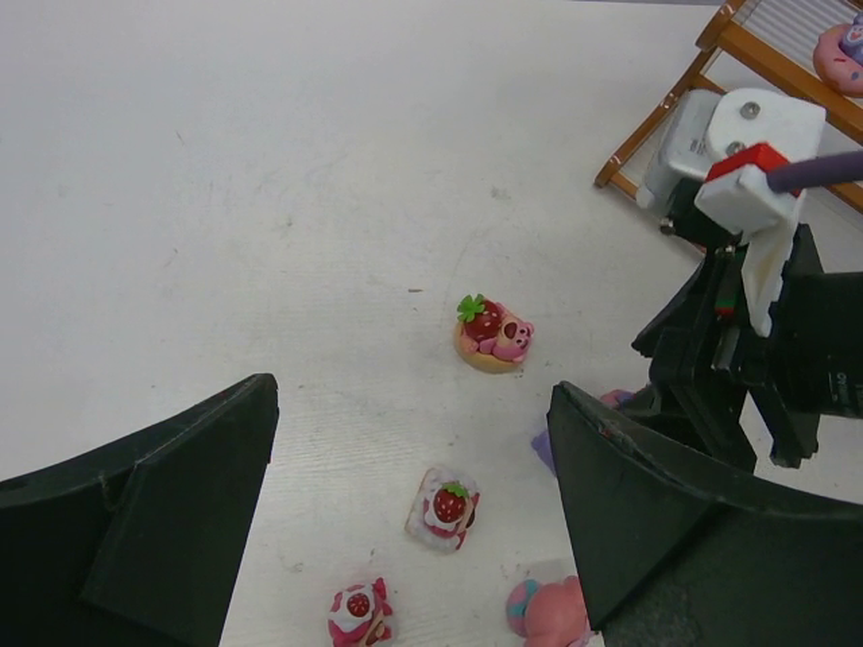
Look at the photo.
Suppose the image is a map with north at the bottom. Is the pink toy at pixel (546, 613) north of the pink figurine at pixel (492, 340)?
yes

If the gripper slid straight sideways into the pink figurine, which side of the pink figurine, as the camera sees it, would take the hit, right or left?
left

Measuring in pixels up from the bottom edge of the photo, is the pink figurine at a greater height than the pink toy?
yes

